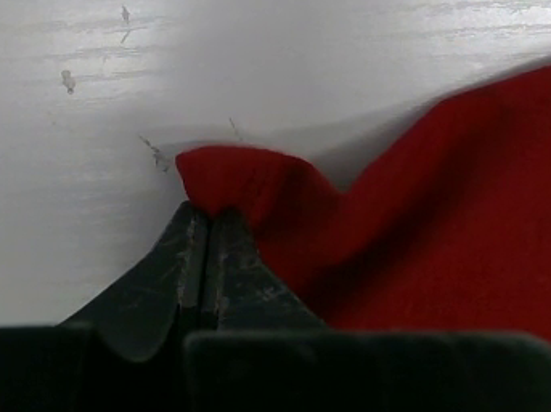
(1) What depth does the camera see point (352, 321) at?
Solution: 155 mm.
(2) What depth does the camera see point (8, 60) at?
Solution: 136 mm.
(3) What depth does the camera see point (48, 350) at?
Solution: 36 mm.
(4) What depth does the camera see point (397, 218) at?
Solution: 148 mm.
